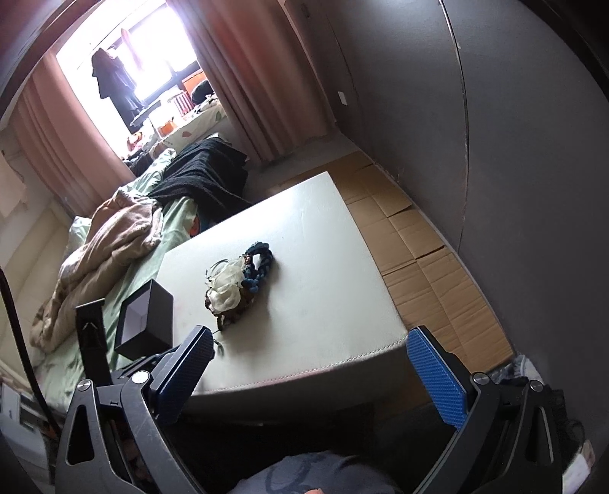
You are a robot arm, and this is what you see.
Is the spot at x=298, y=67 farther from the camera than the floor at x=419, y=247, or is it the other way around?
the spot at x=298, y=67
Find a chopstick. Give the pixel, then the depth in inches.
I don't see any chopstick in this image.
